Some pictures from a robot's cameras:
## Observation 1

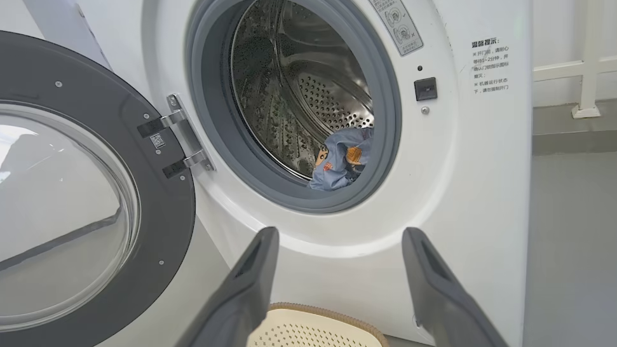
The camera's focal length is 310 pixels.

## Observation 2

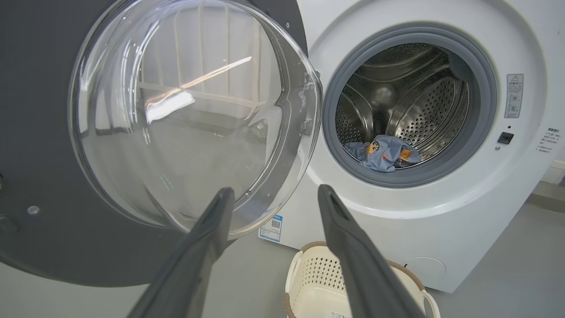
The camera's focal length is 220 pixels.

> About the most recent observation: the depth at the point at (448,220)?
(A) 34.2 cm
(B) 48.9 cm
B
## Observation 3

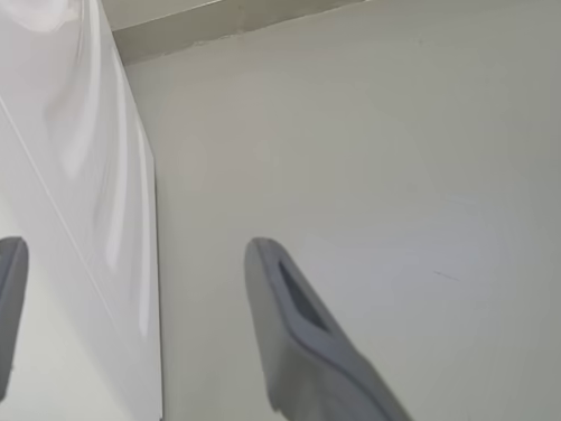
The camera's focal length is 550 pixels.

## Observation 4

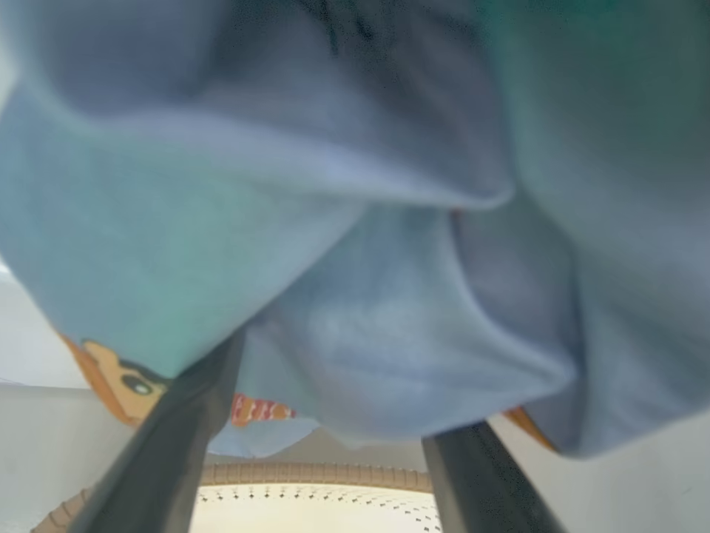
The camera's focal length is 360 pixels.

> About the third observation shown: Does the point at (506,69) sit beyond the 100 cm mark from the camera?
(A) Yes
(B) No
B
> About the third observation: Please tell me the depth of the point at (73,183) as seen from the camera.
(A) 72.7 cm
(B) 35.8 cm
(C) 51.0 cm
B
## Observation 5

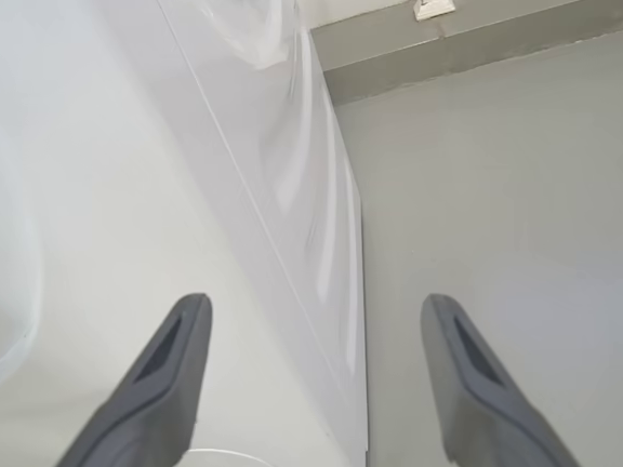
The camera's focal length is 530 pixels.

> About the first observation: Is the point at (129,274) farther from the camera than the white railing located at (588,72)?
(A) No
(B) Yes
A
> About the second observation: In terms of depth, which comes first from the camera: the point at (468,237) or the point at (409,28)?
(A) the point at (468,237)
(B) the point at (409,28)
B
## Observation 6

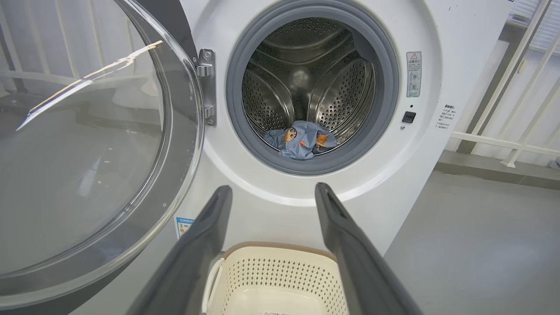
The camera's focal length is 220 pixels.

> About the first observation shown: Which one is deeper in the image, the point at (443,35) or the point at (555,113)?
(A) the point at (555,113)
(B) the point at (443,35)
A
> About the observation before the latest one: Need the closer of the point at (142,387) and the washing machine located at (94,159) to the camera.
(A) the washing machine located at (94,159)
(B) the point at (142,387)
B
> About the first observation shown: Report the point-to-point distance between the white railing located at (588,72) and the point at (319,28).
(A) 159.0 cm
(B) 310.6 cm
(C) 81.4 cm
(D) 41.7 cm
C
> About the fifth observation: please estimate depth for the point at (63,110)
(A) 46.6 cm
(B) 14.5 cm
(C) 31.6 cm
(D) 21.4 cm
D
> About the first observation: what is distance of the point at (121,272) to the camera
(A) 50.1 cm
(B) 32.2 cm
A
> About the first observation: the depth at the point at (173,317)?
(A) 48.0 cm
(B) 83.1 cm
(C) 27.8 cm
B
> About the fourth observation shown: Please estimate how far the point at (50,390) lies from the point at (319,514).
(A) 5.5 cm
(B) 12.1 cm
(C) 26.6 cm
C
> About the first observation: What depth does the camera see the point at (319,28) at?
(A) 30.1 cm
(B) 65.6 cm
B
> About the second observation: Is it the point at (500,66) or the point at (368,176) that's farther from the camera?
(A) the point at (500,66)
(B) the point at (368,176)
B
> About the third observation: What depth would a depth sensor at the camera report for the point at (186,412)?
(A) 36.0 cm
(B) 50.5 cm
B
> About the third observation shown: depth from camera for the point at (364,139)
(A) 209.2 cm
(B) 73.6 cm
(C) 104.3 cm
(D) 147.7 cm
B
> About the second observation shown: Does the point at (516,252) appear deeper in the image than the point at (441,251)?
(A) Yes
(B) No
A
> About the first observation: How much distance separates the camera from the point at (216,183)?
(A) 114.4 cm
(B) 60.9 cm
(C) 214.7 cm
B
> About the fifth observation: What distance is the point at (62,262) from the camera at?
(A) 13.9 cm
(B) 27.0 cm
B
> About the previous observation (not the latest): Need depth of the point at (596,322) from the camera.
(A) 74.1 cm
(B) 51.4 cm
B
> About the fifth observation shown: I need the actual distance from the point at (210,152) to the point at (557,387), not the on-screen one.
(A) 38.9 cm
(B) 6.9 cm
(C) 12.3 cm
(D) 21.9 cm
A
